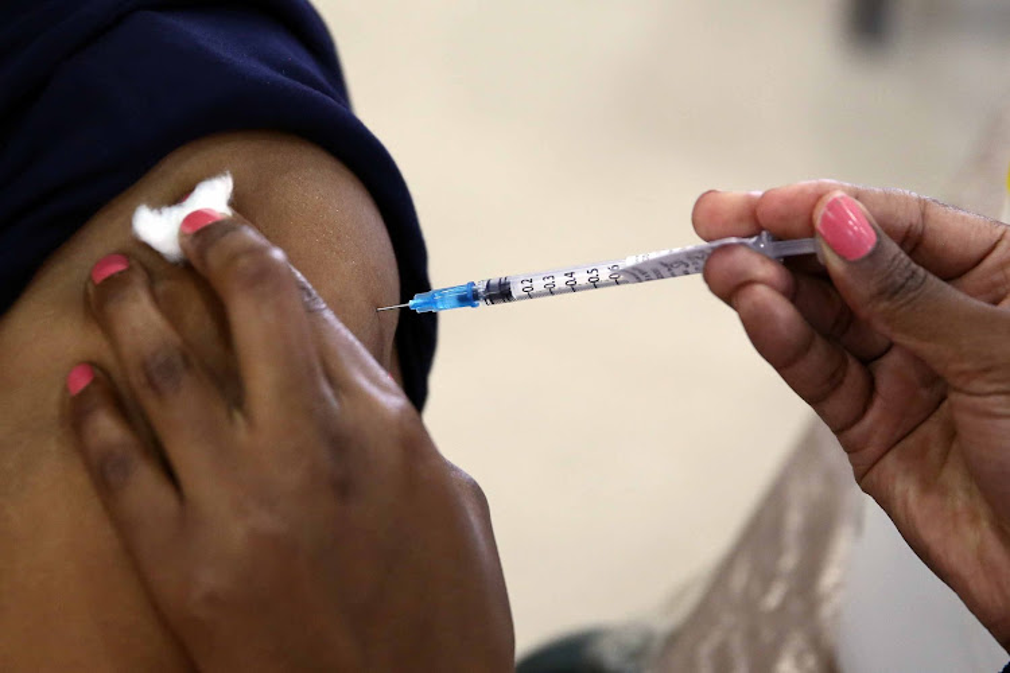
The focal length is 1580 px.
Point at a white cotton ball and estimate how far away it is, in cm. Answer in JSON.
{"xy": [174, 216], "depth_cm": 35.3}
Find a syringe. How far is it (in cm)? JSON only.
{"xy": [595, 276], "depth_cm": 39.9}
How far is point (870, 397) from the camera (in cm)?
42.5
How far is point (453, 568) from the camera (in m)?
0.348
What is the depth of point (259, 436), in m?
0.324
